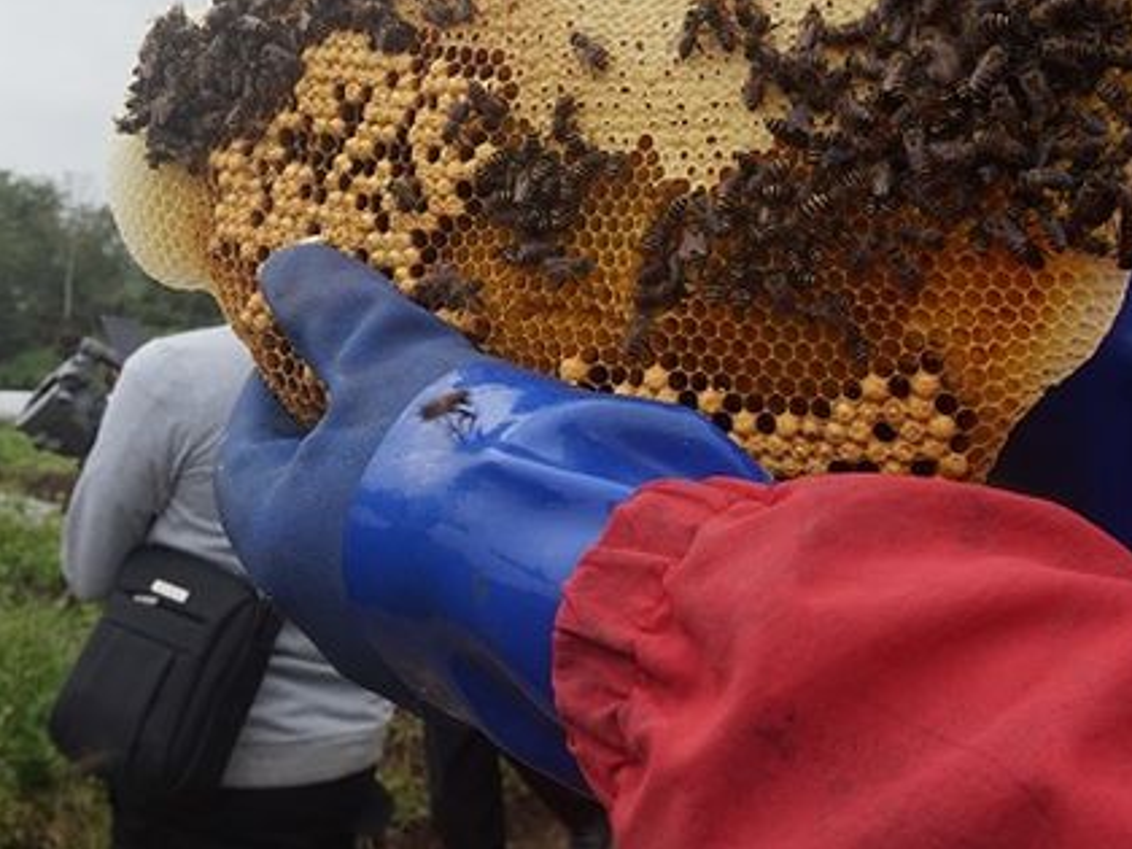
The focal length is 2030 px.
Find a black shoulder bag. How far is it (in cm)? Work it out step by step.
Position in the image: (165, 675)
Endpoints: (117, 791), (216, 567)
Size in pixels = sqrt((216 - 117)^2 + (791 - 567)^2) = 245 px
Real size: about 26.0 cm
Distance from the camera = focal length * real size / size in pixels = 2030 * 26.0 / 245 = 215.4 cm
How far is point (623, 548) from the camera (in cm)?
103.0
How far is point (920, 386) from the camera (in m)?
1.186
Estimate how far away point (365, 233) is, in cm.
125.5
